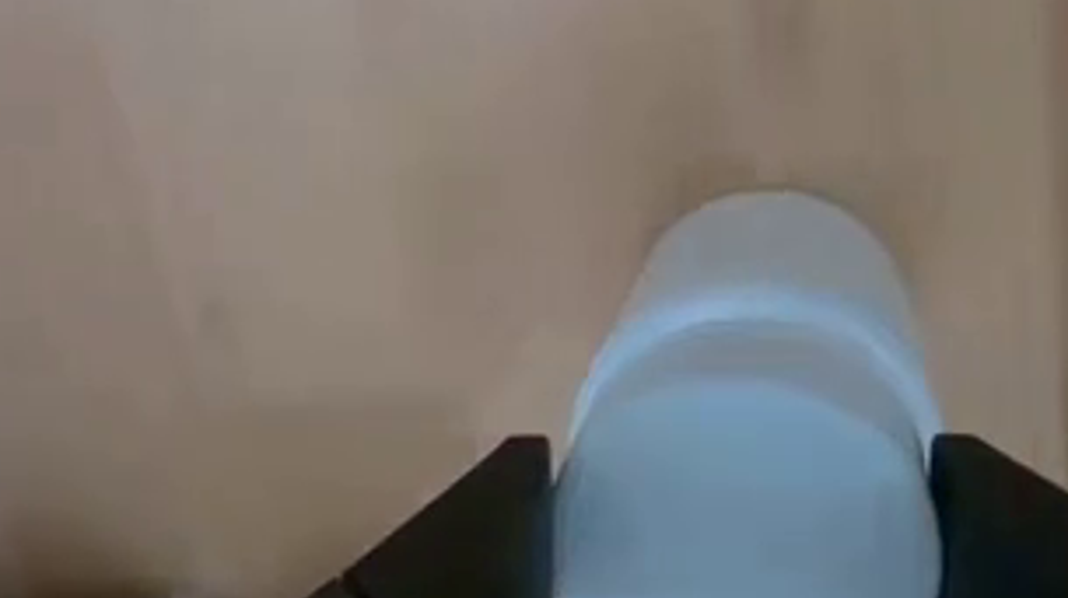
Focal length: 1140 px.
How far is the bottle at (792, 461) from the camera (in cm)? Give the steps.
Actual span ≈ 3.0 cm
Endpoints: (562, 461), (929, 461)
Span in the image = 929 - 562 = 367 px
Depth = focal length · actual span / span in the image = 1140 · 3.0 / 367 = 9.3 cm
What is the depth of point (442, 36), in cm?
15.8
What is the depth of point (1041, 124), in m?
0.150
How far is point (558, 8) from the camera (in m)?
0.155
